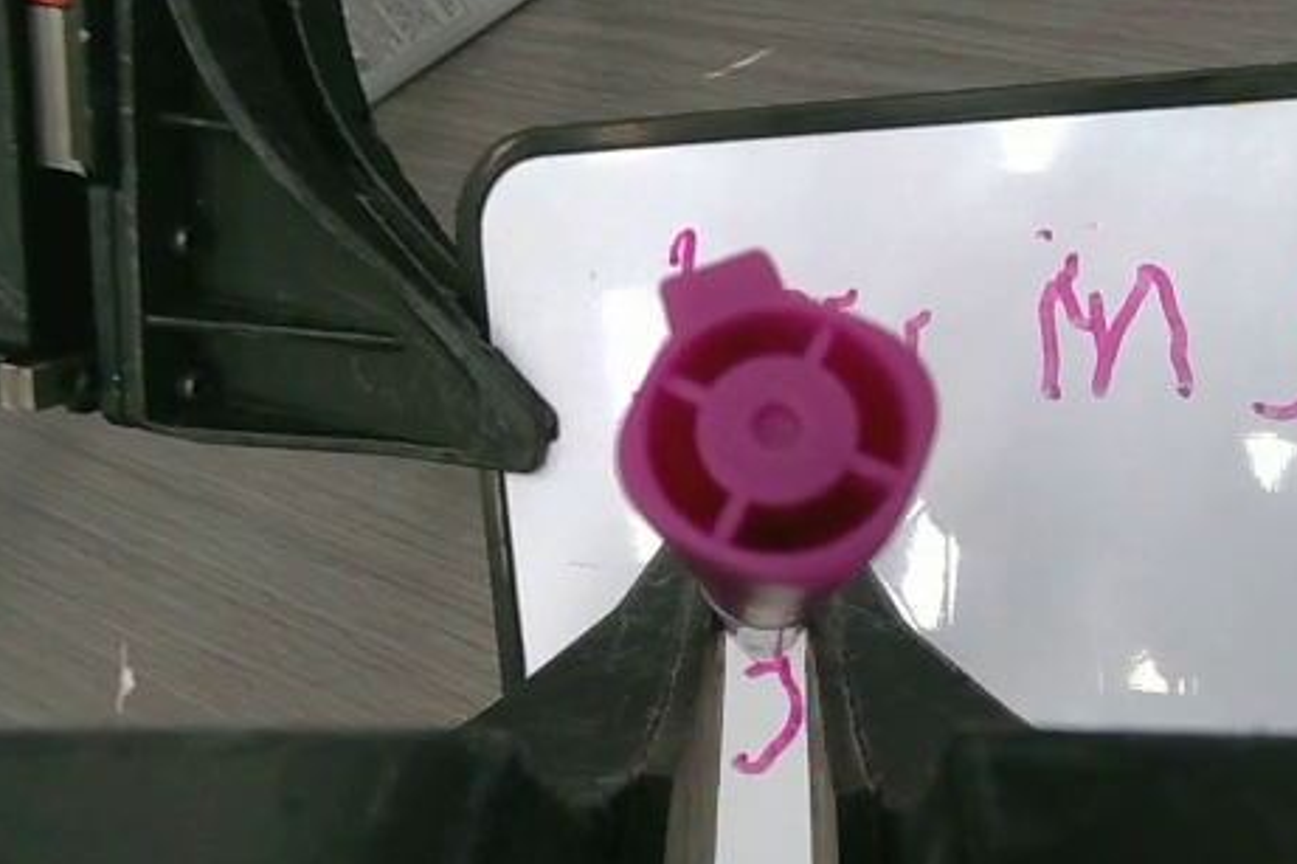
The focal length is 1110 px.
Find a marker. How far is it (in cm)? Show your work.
Position in the image: (777, 426)
Edges: (683, 558), (839, 310)
Apparent size = √((839 − 683)² + (558 − 310)²) = 293 px
Physical size ≈ 1.5 cm
Depth = focal length × physical size / apparent size = 1110 × 1.5 / 293 = 5.7 cm
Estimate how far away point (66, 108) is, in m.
0.197
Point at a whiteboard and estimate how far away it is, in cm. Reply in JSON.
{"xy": [1292, 493], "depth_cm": 18.2}
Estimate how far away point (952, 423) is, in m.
0.198
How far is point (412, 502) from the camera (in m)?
0.353
